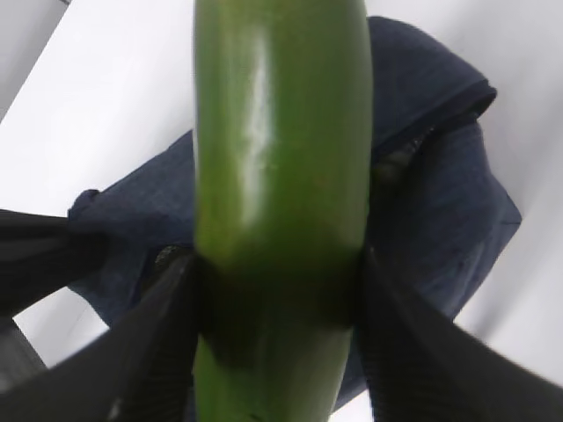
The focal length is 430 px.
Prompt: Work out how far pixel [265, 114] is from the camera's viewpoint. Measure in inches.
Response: Roughly 3.6 inches.

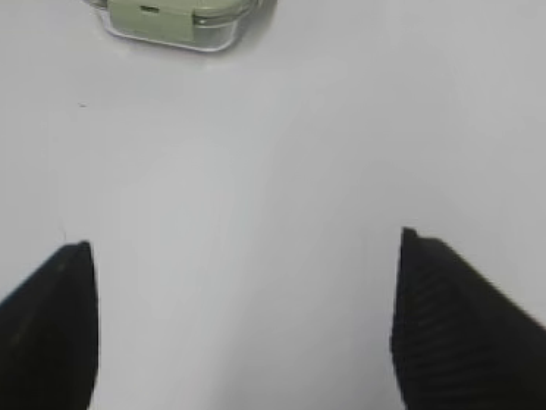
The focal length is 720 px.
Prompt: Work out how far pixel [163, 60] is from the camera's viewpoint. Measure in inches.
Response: Roughly 16.5 inches.

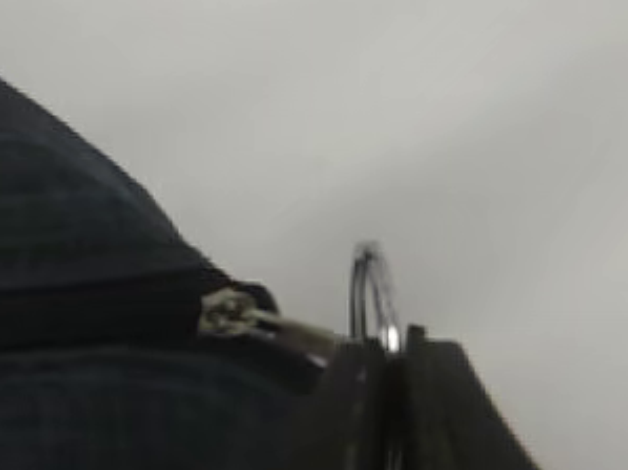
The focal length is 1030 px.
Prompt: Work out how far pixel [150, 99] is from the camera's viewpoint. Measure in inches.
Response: Roughly 17.7 inches.

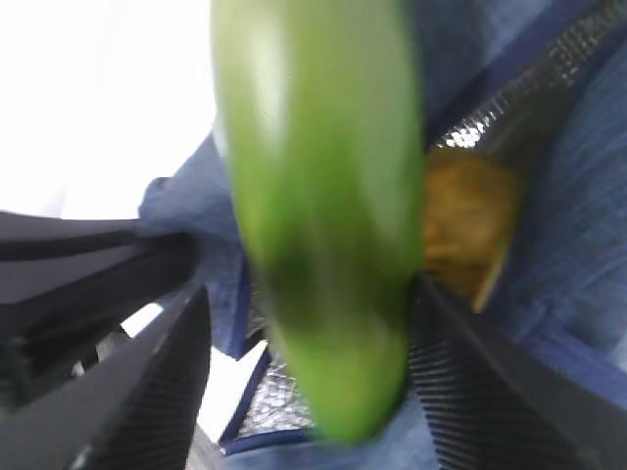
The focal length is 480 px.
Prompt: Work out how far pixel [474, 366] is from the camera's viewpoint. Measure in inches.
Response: Roughly 3.3 inches.

